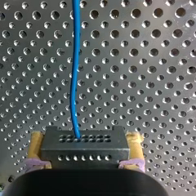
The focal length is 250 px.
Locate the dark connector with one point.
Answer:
[84,152]

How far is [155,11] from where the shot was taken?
23.8 centimetres

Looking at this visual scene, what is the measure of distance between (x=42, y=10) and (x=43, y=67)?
2.61 inches

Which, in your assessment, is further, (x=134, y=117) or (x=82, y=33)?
(x=134, y=117)

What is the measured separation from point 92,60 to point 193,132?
158 millimetres

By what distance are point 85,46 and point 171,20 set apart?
0.291 feet

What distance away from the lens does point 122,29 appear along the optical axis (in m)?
0.25

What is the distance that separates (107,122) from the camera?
329 mm

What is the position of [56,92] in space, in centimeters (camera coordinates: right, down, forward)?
(-5.2, -0.7, 30.9)

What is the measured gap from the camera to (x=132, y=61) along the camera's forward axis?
271 mm

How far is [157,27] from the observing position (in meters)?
0.25

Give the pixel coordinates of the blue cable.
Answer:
[74,82]

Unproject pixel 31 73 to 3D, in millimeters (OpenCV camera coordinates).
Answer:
(-81, -30, 297)

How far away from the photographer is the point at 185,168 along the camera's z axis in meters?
0.36

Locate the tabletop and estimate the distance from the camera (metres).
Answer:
(173, 82), 0.279 metres

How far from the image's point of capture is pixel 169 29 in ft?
0.81

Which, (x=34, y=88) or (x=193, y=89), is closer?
(x=193, y=89)

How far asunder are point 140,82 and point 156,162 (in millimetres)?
139

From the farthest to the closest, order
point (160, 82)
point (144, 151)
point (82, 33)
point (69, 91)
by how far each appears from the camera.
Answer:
point (144, 151)
point (69, 91)
point (160, 82)
point (82, 33)

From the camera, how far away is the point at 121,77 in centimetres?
28.6
